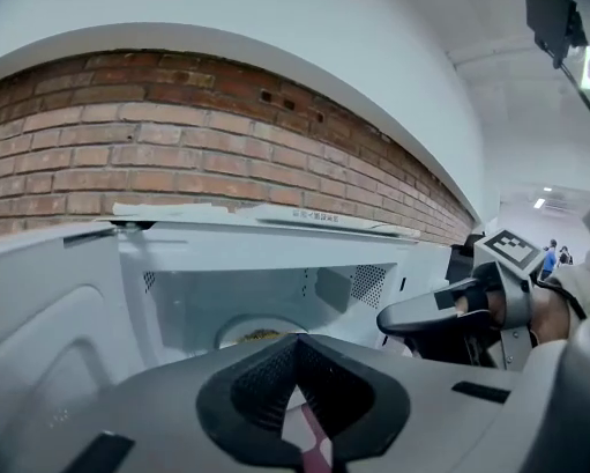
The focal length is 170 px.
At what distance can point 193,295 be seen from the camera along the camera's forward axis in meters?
0.33

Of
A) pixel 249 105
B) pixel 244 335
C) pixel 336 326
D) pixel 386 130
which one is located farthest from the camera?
pixel 386 130

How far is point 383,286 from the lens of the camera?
241mm

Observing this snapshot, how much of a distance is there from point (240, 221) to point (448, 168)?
127.8 cm

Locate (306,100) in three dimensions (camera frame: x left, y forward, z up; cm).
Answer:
(-3.9, 51.0, 46.1)

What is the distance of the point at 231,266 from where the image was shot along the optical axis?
11.8cm

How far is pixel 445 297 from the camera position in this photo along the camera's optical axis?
12.1 cm

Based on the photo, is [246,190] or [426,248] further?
[246,190]

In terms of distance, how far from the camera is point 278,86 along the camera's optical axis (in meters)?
0.46

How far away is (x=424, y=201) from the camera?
0.97 meters

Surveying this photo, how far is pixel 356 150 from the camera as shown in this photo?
2.098 ft

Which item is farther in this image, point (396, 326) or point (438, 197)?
point (438, 197)

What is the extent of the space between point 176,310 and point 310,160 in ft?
1.80

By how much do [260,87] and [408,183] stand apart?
2.766 feet

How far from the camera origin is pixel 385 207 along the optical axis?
77.1 cm

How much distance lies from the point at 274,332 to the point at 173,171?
444 mm

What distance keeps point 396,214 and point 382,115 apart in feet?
1.60

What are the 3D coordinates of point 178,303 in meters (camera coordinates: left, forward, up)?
(0.227, 0.287, -0.128)

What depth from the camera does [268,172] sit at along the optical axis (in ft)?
1.62

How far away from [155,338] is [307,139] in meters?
0.61

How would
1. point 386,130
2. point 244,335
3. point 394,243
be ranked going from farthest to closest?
1. point 386,130
2. point 244,335
3. point 394,243

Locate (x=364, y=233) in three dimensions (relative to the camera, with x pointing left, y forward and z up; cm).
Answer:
(-8.1, 19.6, 0.5)

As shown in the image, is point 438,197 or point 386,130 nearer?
point 386,130
